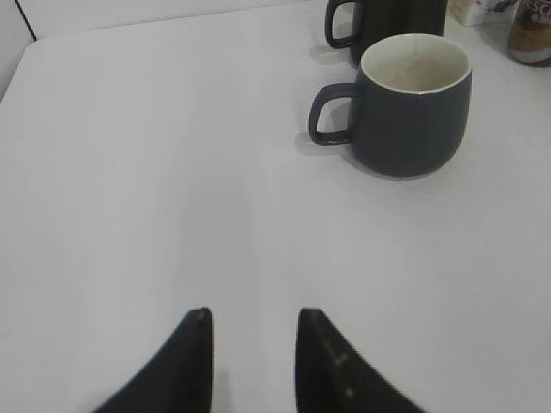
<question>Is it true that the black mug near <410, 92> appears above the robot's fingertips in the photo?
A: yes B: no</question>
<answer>A</answer>
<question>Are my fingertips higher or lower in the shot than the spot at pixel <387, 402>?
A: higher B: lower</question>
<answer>A</answer>
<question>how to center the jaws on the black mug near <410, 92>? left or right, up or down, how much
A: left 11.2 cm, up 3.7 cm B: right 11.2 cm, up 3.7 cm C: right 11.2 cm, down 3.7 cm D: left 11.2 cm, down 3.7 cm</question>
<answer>B</answer>
